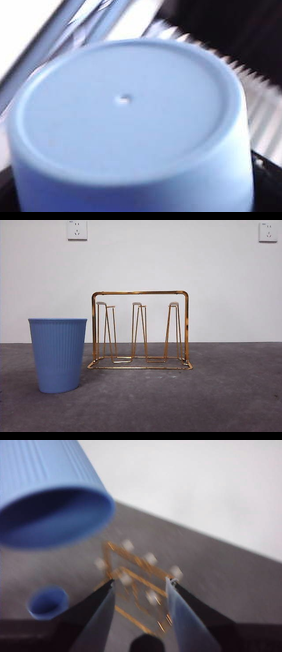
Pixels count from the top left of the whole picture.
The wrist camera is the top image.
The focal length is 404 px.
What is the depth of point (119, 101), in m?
0.094
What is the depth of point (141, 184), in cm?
7.8
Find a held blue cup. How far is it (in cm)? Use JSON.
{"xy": [134, 163], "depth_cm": 8.1}
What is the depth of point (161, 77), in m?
0.099
